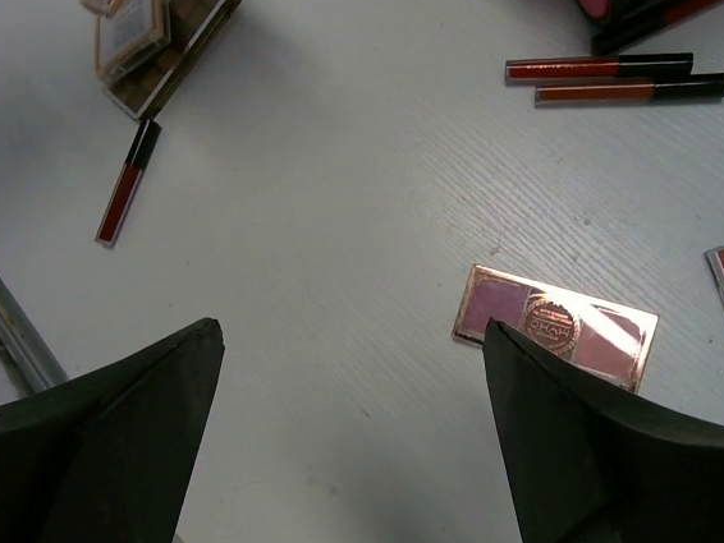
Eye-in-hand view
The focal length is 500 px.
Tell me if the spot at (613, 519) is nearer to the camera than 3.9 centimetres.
no
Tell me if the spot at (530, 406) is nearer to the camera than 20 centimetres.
yes
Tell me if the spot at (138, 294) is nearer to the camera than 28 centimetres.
no
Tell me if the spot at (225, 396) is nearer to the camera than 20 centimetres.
no
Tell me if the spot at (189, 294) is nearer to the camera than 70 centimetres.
yes
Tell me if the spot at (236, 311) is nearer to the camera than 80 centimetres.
yes
